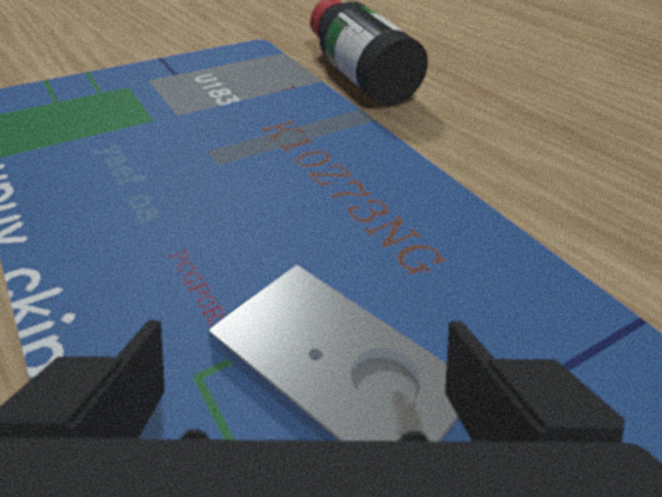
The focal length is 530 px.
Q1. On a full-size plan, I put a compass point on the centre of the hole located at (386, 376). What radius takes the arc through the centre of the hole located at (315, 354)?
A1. 0.025 m

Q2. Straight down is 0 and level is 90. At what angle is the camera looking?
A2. 48 deg

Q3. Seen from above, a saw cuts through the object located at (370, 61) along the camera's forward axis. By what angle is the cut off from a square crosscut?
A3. 64 deg

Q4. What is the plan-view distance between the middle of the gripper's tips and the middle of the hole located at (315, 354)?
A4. 0.028 m

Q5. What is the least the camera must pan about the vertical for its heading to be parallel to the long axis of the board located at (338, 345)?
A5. 54 deg

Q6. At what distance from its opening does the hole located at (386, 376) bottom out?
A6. 0.005 m

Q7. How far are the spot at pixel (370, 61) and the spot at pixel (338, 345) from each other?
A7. 0.198 m

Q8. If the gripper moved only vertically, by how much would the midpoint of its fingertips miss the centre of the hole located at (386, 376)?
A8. 0.035 m

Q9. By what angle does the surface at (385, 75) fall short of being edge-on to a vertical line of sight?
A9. 0 deg

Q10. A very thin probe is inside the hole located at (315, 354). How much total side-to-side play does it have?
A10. 0.005 m

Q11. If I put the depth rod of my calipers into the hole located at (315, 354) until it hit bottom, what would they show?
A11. 0.005 m

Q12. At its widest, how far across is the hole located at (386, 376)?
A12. 0.024 m

